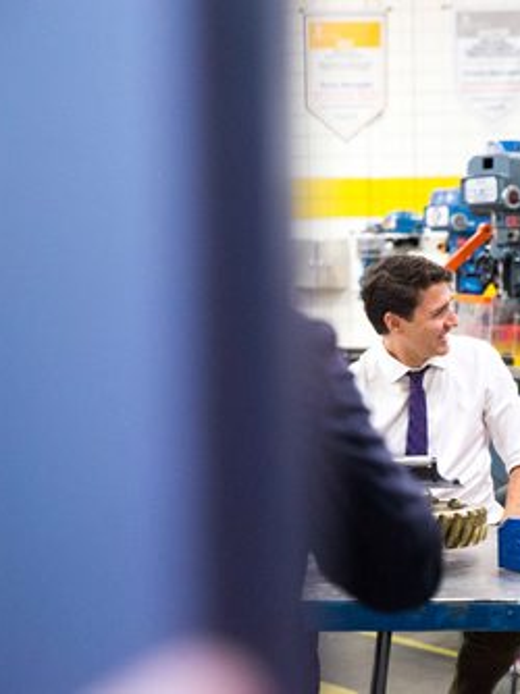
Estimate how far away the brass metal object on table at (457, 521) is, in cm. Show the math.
Endpoints: (434, 514), (487, 514)
Physical size ≈ 10.9 cm
Size in pixels = 487 - 434 = 53 px
Focal length ≈ 1590 px
Distance from the camera = focal length × physical size / size in pixels = 1590 × 10.9 / 53 = 327.0 cm
